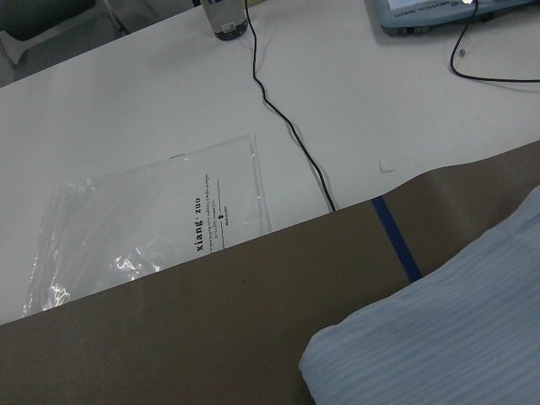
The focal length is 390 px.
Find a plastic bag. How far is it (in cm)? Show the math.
Pixel: (116, 228)
Endpoints: (36, 253), (259, 177)
Span in the image = √((259 − 36)² + (253 − 177)²) = 236 px
Physical span ≈ 34.5 cm
Depth = focal length × physical span ÷ span in the image = 390 × 34.5 ÷ 236 = 57.0 cm
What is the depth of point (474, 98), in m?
0.516
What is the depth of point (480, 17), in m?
0.582
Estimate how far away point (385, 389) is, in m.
0.260
